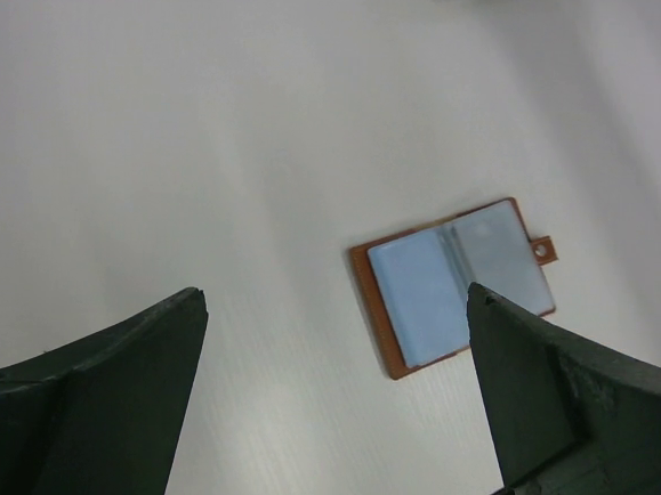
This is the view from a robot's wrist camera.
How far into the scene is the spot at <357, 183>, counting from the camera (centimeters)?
I'd say 35.4 cm.
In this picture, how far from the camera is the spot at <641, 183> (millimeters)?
Close to 417 mm.
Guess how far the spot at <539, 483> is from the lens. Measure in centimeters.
9.5 cm, roughly.
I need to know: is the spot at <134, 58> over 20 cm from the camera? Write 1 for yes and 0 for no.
1
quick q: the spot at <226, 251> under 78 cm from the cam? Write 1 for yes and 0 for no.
1
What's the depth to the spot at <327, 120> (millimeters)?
About 356 mm.
